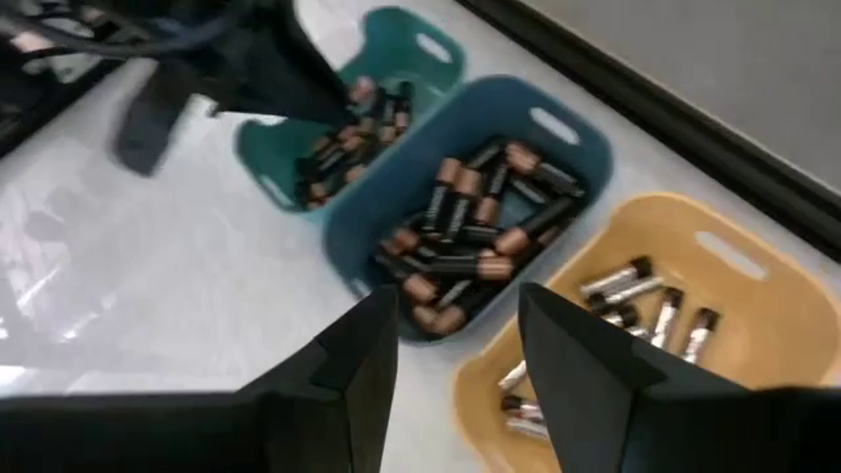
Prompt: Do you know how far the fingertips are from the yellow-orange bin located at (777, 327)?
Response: 175mm

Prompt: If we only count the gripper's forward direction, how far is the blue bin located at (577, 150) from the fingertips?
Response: 150mm

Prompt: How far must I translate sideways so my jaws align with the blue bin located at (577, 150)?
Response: 80mm to the right

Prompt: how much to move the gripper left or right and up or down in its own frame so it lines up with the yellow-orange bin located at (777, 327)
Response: 152mm to the right, 52mm down

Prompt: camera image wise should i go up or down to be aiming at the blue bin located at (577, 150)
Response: Up

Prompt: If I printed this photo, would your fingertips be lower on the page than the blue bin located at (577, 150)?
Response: Yes

